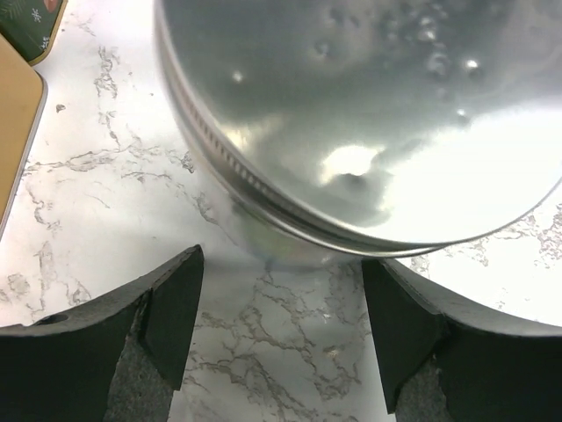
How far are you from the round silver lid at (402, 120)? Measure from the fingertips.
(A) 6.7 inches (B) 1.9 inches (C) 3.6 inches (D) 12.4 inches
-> (C) 3.6 inches
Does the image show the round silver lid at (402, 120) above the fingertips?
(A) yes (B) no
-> (A) yes
